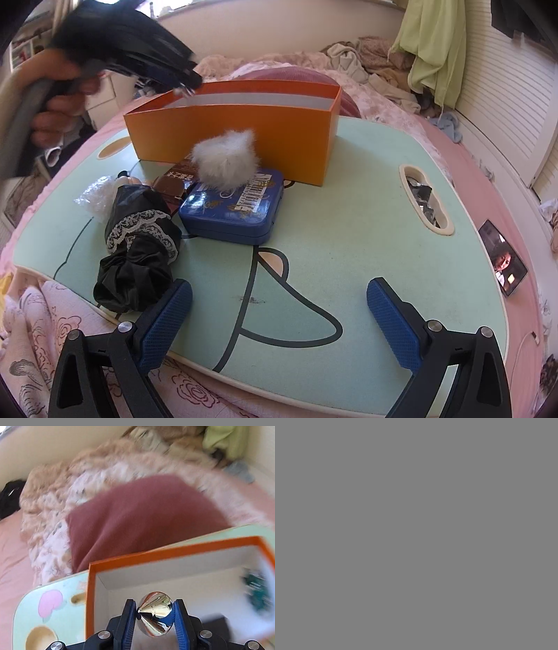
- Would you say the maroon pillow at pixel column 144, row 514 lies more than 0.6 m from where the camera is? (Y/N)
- N
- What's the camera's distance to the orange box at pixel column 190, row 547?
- about 0.198 m
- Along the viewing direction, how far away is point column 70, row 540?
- about 0.364 m
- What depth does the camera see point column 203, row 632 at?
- about 0.066 m
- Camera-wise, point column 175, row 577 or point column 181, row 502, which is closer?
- point column 175, row 577
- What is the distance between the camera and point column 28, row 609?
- about 0.230 m
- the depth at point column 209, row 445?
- about 0.746 m
